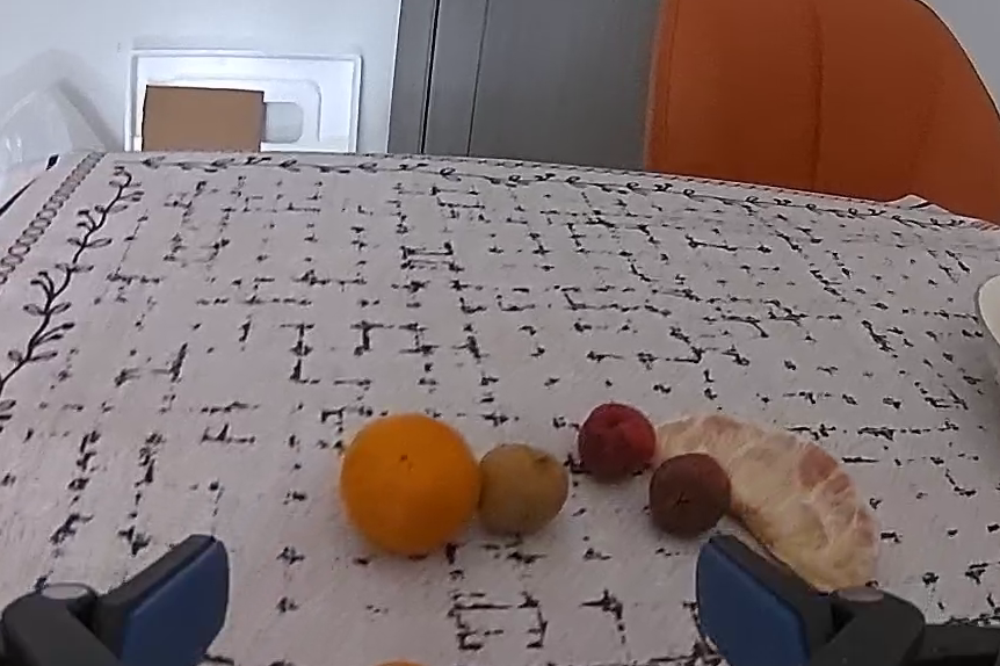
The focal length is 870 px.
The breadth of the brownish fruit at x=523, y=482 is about 2.5 cm.
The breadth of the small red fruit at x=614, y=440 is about 2.5 cm.
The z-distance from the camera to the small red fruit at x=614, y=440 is 27.2 cm.
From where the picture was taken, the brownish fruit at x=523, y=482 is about 24.5 cm away.
